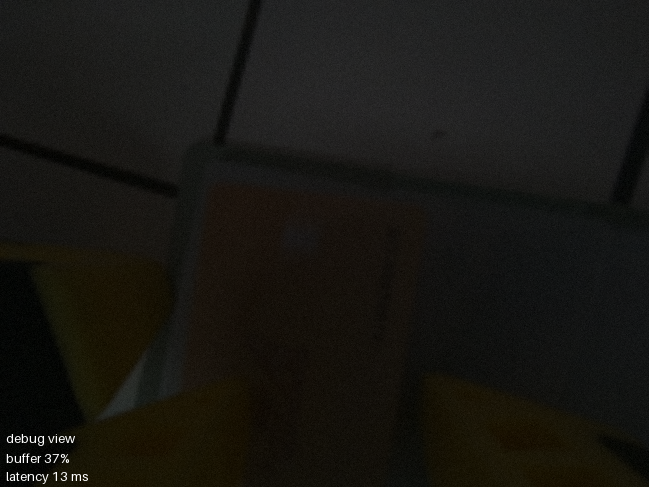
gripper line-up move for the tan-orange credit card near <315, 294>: 4 millimeters to the left; 22 millimeters up
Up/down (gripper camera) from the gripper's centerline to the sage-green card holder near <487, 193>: up
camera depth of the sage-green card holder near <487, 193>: 91 millimeters
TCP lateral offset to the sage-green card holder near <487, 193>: 35 millimeters to the right
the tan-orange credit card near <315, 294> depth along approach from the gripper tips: 9 millimeters
